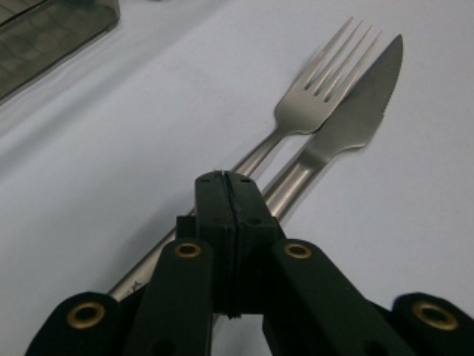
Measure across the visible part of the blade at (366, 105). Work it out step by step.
Physical size ≈ 1.9 cm
Edges: (351, 92), (381, 118)
Size in the image = √((381 - 351)² + (118 - 92)²) = 40 px
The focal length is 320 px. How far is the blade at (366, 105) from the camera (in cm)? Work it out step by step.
Distance = focal length × physical size / size in the image = 320 × 1.9 / 40 = 15.2 cm
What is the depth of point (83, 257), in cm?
11.6
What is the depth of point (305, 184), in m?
0.14
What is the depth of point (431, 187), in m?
0.14
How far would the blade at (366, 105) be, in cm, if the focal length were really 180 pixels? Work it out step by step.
Distance = focal length × physical size / size in the image = 180 × 1.9 / 40 = 8.6 cm
